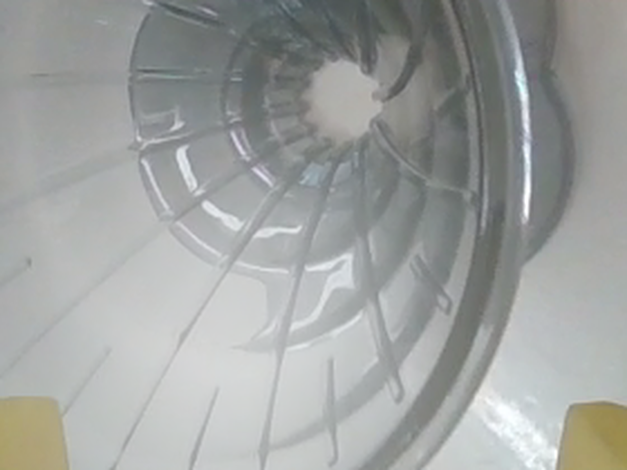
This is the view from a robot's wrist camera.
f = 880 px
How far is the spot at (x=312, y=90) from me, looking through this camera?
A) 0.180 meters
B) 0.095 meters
A) 0.180 meters
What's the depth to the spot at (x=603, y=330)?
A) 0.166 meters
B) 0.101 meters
A) 0.166 meters
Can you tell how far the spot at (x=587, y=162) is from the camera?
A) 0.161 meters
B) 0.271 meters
A) 0.161 meters
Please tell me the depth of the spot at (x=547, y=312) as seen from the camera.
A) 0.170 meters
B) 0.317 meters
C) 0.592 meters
A) 0.170 meters
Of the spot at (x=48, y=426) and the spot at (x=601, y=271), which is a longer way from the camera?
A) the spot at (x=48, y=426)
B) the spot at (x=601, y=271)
B) the spot at (x=601, y=271)
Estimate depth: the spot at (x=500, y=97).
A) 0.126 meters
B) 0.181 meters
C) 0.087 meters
C) 0.087 meters
